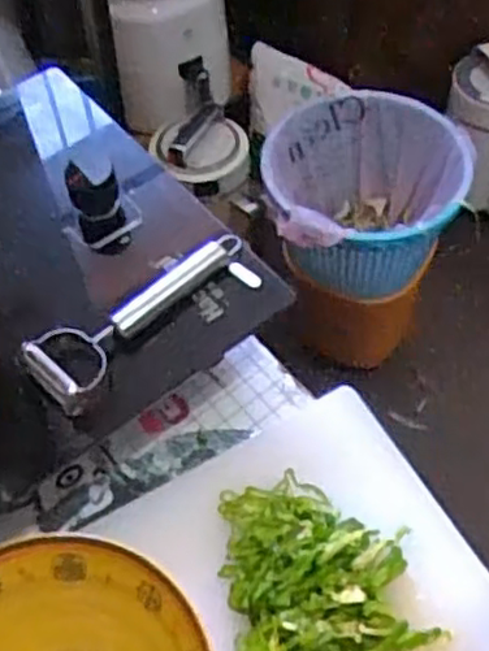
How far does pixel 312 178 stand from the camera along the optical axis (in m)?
1.315

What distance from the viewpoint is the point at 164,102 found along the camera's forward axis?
1646mm

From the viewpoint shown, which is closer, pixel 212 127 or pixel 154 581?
pixel 154 581

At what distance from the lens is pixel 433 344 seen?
153.8cm

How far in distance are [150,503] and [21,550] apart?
12.0 centimetres

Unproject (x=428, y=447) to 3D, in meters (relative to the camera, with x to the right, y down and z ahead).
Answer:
(0.328, 0.216, 1.464)

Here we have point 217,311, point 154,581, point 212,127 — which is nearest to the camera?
point 154,581

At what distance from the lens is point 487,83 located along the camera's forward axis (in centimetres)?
146.2

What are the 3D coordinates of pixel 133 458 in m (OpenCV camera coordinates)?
(-0.081, 0.098, 0.629)

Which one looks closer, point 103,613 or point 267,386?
point 103,613

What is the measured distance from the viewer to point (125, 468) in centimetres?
62.4

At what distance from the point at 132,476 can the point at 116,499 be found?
0.066 feet

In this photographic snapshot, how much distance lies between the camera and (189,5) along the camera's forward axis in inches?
60.52

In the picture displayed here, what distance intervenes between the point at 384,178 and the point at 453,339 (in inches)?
14.85

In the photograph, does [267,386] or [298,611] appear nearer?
[298,611]

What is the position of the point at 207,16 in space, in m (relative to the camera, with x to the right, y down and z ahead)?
(-0.068, -0.583, 1.544)

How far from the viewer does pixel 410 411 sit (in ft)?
4.814

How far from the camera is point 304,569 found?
0.531 meters

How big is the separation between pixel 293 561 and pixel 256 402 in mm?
143

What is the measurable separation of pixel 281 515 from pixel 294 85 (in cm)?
120.2

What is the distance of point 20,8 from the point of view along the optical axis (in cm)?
148.4

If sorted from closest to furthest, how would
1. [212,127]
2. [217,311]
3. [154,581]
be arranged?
[154,581] < [217,311] < [212,127]

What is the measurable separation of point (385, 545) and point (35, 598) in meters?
0.221
